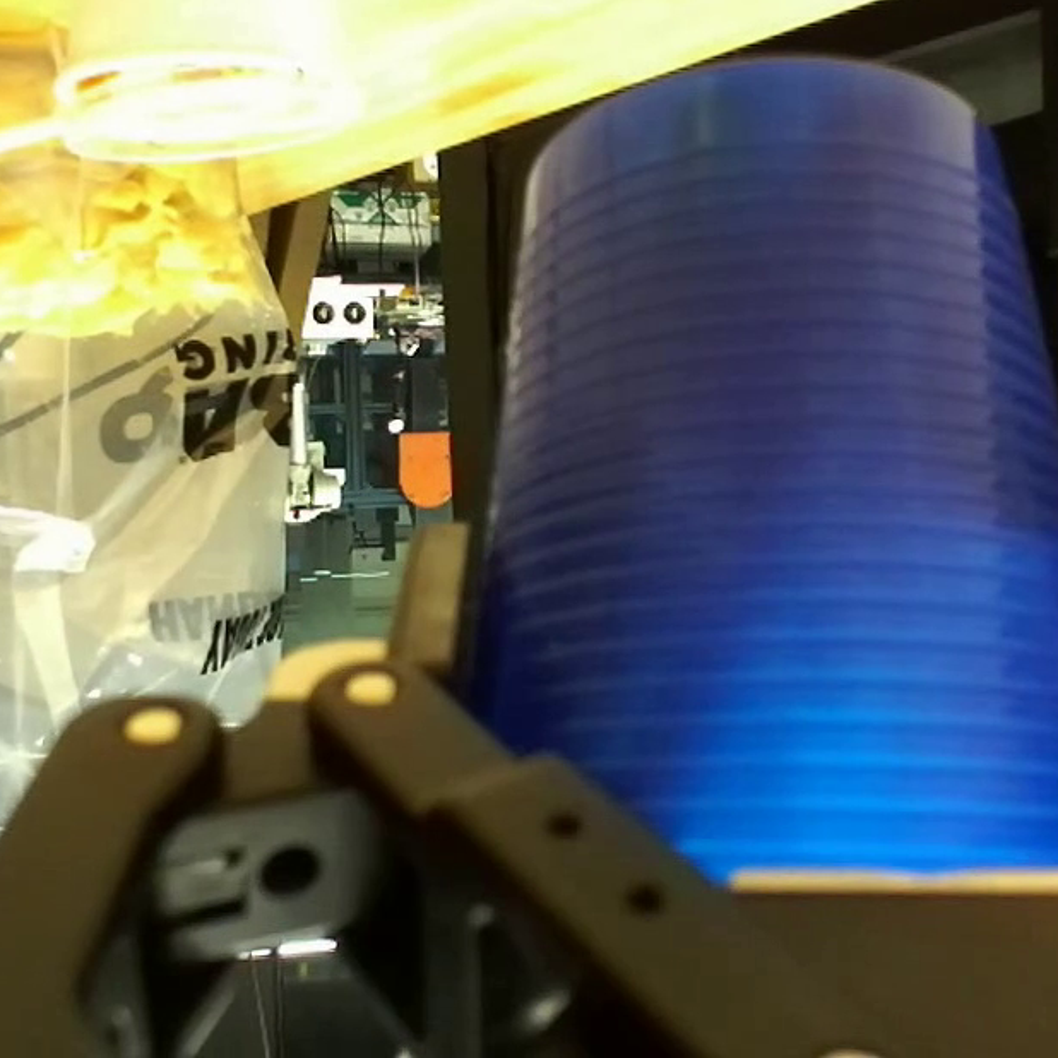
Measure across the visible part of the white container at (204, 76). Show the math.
Real size ~ 7.8 cm
Edge pixels: (72, 21), (337, 4)
Apparent size = sqrt((337 - 72)**2 + (21 - 4)**2) = 266 px
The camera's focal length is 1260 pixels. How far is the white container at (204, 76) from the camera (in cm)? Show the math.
Depth = focal length * real size / apparent size = 1260 * 7.8 / 266 = 36.9 cm
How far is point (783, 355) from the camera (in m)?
0.134
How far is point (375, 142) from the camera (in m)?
0.737
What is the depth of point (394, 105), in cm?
65.3
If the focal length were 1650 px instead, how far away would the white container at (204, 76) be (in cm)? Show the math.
Depth = focal length * real size / apparent size = 1650 * 7.8 / 266 = 48.4 cm
